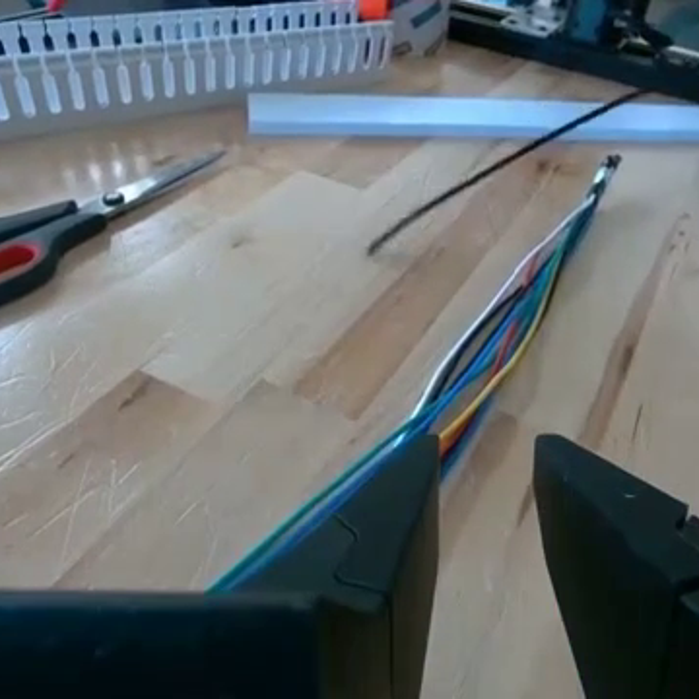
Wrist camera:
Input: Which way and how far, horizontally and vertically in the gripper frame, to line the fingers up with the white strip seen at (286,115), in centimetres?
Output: 10.6 cm to the left, 6.3 cm up.
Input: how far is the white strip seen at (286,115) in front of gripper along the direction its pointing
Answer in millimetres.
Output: 358 mm.
